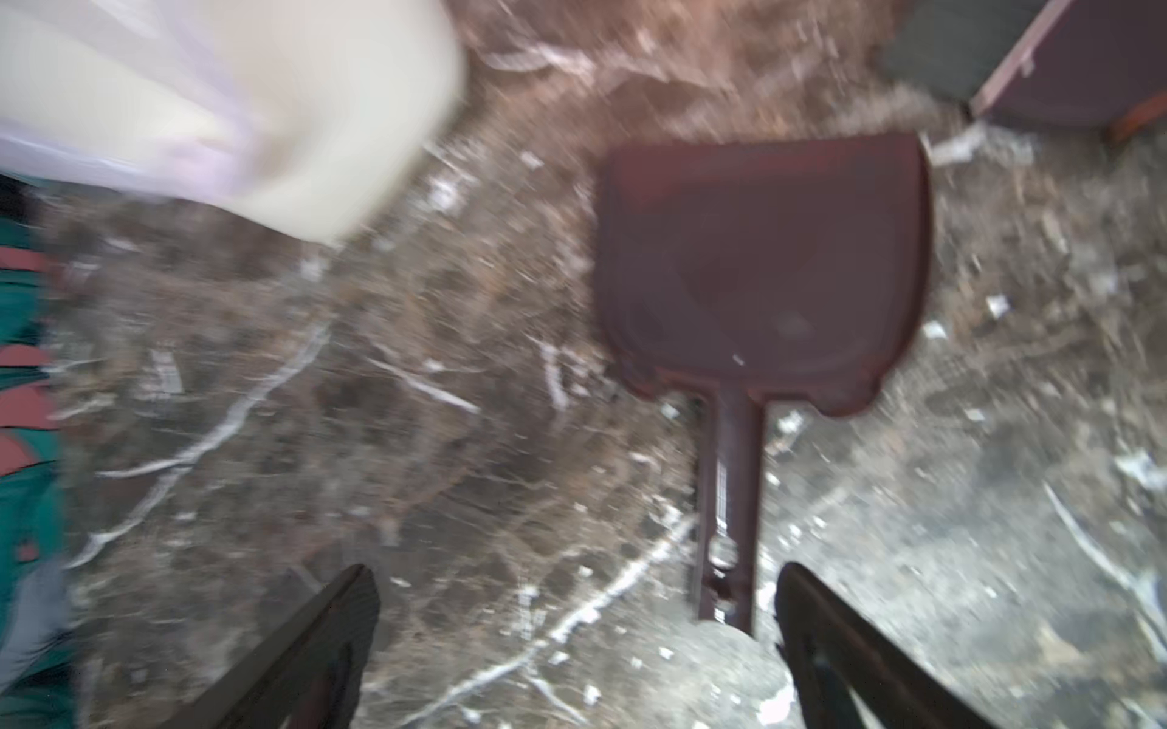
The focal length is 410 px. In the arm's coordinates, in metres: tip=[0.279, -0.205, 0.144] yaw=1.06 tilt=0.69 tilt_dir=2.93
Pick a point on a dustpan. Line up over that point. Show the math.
Dustpan: at (764, 264)
Spot straight below the gripper: (627, 498)
Error right in the picture ≈ 0.080 m
Error up in the picture ≈ 0.118 m
Picture right, in the arm's axes = (cos(yaw), sin(yaw)) = (cos(1.06), sin(1.06)) = (0.489, 0.872)
Picture up, in the arm's axes = (-sin(yaw), cos(yaw)) = (-0.872, 0.489)
Move = error right × picture right + error up × picture up = 0.080 × (0.489, 0.872) + 0.118 × (-0.872, 0.489) = (-0.064, 0.127) m
New position = tip + move = (0.279, -0.205) + (-0.064, 0.127) = (0.215, -0.078) m
Length of the move = √((-0.064)² + 0.127²) = 0.142 m
Lined up already (within 0.02 m)? 0.142 ≥ 0.02, so no
